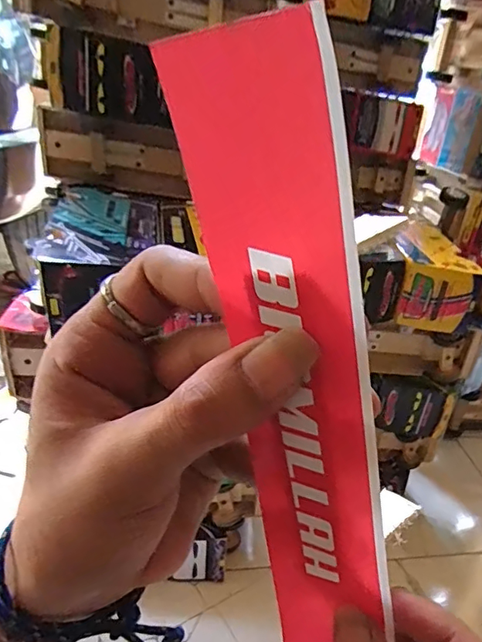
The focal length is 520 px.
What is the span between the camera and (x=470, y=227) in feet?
3.352

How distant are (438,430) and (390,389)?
0.133 m

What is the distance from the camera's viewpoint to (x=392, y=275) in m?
0.794

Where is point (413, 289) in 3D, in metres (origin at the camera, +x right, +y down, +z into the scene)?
(0.283, -0.041, 0.813)

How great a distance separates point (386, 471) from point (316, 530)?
0.898m

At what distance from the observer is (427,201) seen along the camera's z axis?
1.289 m

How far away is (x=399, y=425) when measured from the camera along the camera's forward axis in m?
0.896

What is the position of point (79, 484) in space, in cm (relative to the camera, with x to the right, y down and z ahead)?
(-4.6, 5.1, 15.5)

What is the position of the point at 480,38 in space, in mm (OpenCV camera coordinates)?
(497, -548, 1107)

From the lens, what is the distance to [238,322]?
5.75 inches

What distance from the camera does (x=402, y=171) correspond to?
1.174m

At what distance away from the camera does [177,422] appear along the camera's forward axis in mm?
138

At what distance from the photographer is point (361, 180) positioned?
3.807 feet

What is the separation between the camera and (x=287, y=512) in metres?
0.163
